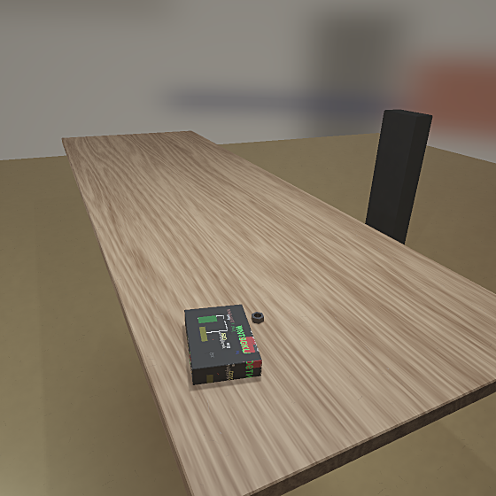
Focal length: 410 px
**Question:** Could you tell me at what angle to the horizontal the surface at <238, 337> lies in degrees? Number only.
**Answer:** 0

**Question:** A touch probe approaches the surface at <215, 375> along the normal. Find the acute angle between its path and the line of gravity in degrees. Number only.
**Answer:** 90

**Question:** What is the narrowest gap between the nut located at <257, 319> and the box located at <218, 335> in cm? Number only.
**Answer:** 1.6

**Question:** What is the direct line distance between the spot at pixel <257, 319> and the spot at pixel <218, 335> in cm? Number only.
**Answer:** 9.5

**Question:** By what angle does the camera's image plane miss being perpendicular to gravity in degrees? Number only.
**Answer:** 64

